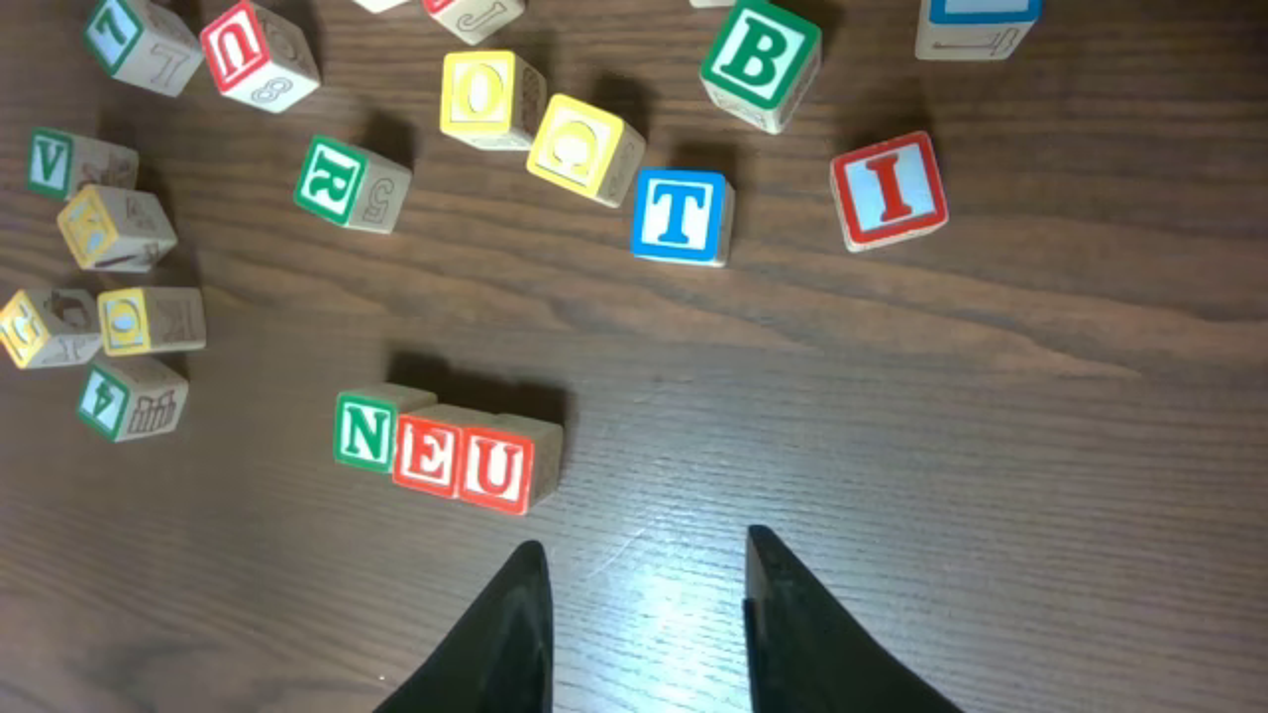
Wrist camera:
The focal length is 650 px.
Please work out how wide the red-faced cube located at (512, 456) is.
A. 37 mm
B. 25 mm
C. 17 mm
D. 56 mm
A
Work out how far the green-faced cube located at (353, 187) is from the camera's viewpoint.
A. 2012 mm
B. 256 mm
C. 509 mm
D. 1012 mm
B
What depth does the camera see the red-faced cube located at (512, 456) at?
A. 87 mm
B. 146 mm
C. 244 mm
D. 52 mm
C
